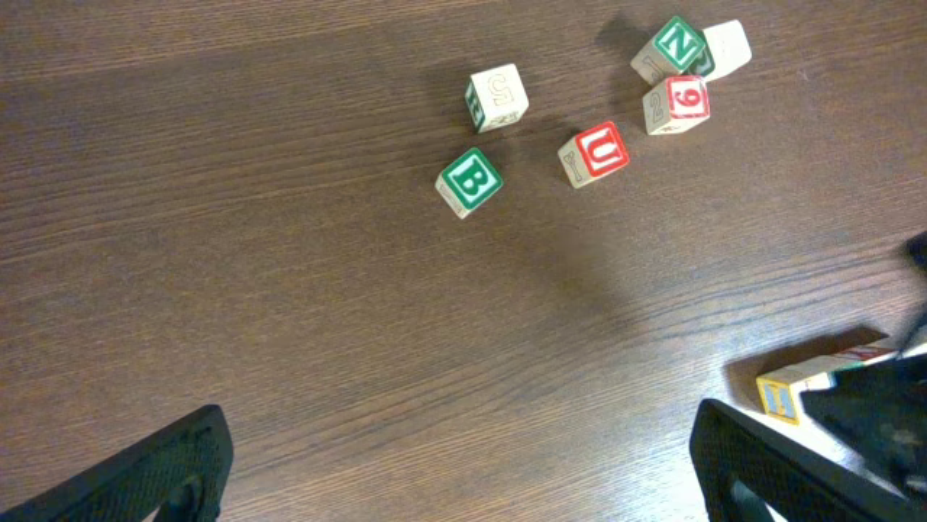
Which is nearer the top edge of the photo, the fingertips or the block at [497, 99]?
the block at [497, 99]

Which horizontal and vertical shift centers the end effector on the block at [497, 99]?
right by 2.1 centimetres / up by 3.4 centimetres

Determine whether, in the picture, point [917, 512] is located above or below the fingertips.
below

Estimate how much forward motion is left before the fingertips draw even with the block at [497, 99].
24.3 centimetres

